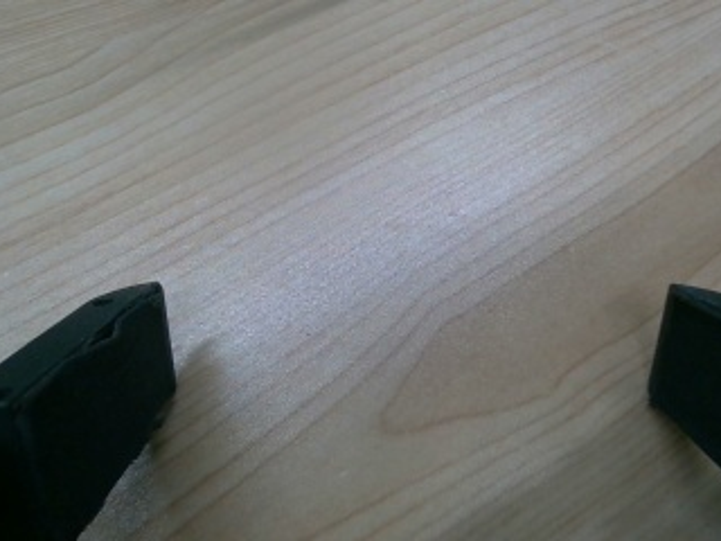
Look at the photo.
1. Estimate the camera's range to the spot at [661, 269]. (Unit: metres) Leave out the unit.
0.11
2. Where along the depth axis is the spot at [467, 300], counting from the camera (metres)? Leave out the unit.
0.11
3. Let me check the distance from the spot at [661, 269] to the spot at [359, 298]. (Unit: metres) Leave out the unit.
0.07
